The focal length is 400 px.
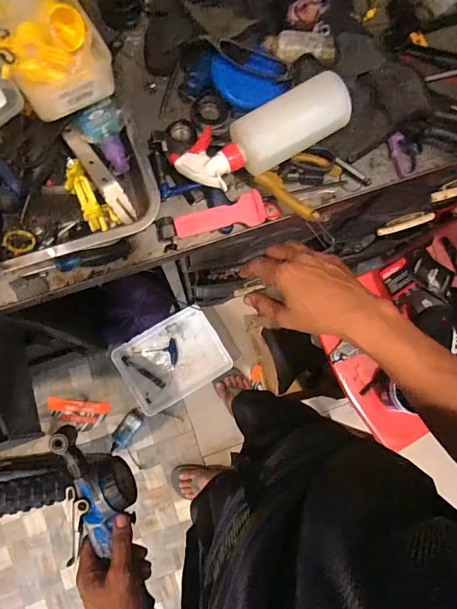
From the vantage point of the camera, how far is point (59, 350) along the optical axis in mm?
919

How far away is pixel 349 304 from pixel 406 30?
18.75 inches

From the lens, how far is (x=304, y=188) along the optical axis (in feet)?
1.831

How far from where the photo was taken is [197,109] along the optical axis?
0.550m

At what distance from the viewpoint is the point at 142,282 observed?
1194 millimetres

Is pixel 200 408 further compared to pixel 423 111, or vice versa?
pixel 200 408

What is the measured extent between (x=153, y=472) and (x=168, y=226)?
104.3 cm

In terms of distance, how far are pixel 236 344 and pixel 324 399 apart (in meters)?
0.357

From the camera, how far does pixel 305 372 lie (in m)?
1.367

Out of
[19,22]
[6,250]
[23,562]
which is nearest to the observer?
[19,22]

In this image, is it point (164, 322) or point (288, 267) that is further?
point (164, 322)

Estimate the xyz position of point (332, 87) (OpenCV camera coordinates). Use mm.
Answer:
(122, -256, 468)

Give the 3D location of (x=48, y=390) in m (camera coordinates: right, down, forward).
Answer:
(-0.592, 0.285, 1.308)

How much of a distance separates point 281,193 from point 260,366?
0.904m

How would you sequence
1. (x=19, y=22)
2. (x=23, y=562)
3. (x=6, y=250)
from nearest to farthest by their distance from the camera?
(x=19, y=22), (x=6, y=250), (x=23, y=562)

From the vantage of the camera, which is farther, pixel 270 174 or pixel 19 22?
pixel 270 174

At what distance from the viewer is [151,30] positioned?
1.807 ft

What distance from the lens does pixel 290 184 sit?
1.856 ft

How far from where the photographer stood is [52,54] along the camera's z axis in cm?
39.4

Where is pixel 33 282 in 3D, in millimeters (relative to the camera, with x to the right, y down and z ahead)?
(-255, -28, 519)

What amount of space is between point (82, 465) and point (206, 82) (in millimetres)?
518

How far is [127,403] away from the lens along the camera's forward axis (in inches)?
51.47

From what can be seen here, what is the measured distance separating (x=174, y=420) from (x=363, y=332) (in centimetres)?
105.4
